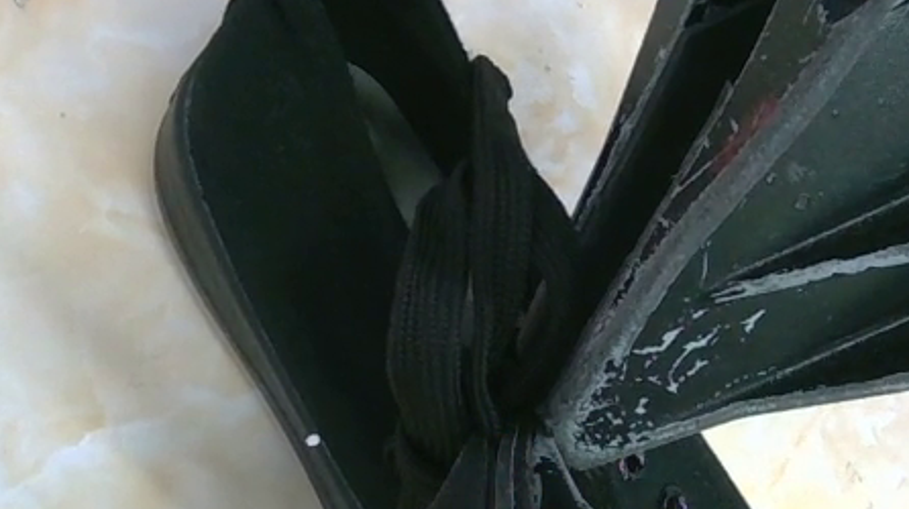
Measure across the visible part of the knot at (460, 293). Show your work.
Actual span ≈ 2.9 cm
Edges: (396, 293), (569, 293)
Span in pixels = 569 − 396 = 173 px
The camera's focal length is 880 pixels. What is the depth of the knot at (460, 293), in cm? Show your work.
Depth = focal length × actual span / span in pixels = 880 × 2.9 / 173 = 14.8 cm
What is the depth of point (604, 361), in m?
0.127
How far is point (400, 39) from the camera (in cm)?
16.3
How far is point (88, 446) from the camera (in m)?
0.179
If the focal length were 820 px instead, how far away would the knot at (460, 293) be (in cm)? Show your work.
Depth = focal length × actual span / span in pixels = 820 × 2.9 / 173 = 13.7 cm
